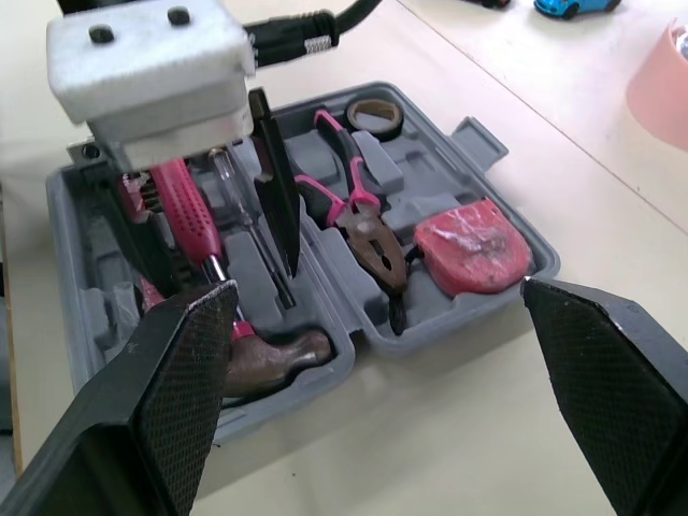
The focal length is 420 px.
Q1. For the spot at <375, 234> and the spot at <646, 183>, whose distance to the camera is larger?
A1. It would be the spot at <646, 183>.

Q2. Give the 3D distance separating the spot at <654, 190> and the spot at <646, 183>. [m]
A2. About 0.008 metres apart.

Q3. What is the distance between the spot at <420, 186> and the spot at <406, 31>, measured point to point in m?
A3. About 0.229 metres apart.

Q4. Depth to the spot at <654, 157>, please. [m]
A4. Depth: 0.315 metres.

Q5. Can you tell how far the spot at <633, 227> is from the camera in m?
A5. About 0.271 metres.

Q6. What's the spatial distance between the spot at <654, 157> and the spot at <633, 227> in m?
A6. About 0.085 metres, straight-line.

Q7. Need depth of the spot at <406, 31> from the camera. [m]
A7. Roughly 0.416 metres from the viewpoint.

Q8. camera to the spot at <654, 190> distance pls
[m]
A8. 0.293 metres from the camera.

